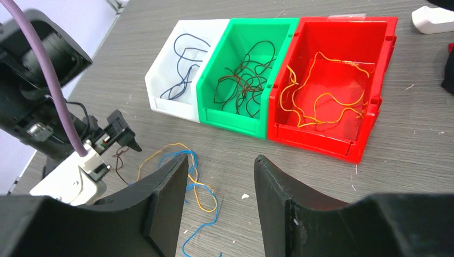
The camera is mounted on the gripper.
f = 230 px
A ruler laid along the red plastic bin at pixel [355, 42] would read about 0.18 meters.
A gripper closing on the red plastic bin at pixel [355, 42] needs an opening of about 0.12 meters.
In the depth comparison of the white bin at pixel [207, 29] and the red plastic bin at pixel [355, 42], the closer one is the red plastic bin.
